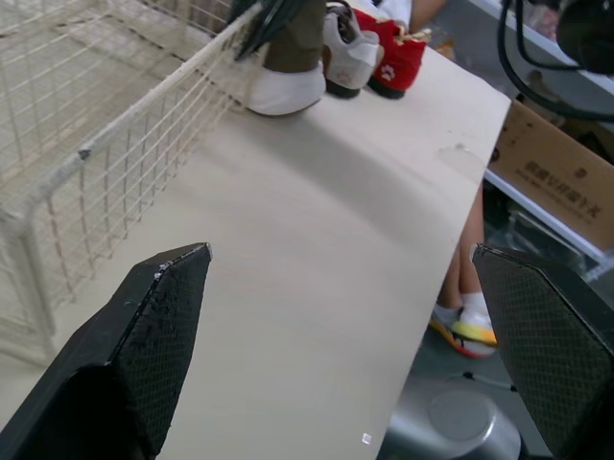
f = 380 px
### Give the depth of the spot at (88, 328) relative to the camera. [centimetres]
approx. 6.2 cm

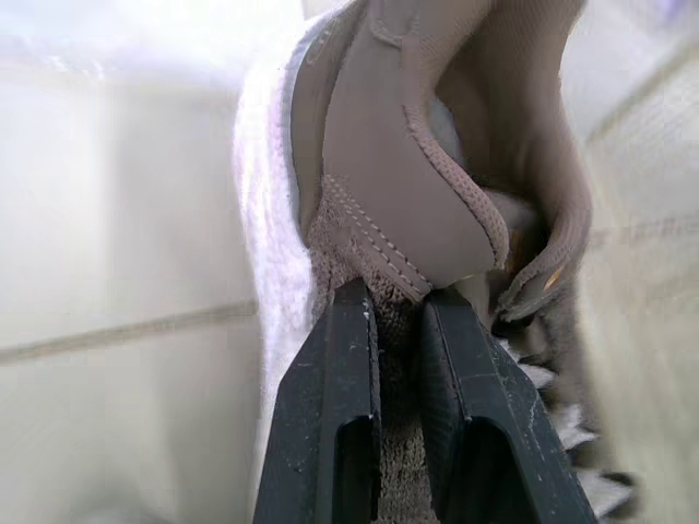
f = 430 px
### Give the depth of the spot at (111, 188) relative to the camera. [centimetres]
approx. 17.3 cm

